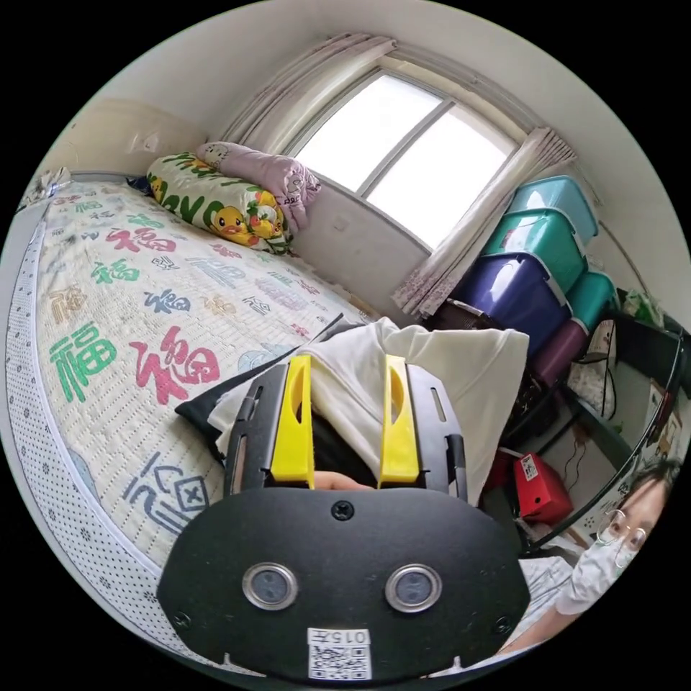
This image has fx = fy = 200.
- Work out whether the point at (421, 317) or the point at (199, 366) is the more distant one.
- The point at (421, 317), I'd say.
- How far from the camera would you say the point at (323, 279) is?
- 1.64 m.
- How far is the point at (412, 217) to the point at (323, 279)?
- Close to 1.09 m.
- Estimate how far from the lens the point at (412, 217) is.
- It's about 1.65 m away.
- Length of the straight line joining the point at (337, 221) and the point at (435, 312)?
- They're about 1.18 m apart.
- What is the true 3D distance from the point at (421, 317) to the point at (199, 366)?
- It's about 1.72 m.
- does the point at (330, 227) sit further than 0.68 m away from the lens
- yep
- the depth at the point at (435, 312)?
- Its depth is about 1.56 m.
